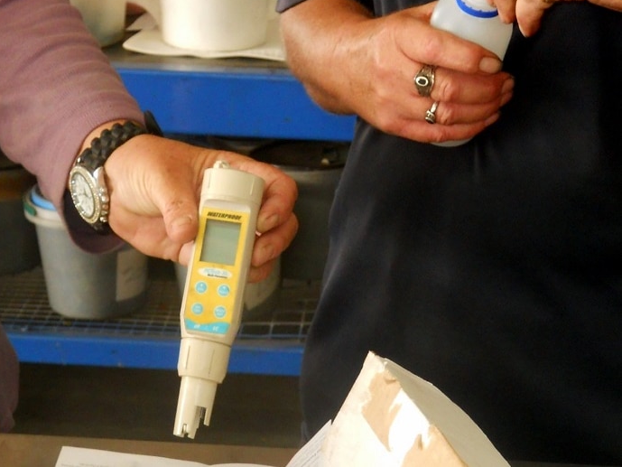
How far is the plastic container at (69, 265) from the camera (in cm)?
246.1
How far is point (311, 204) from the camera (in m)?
2.419
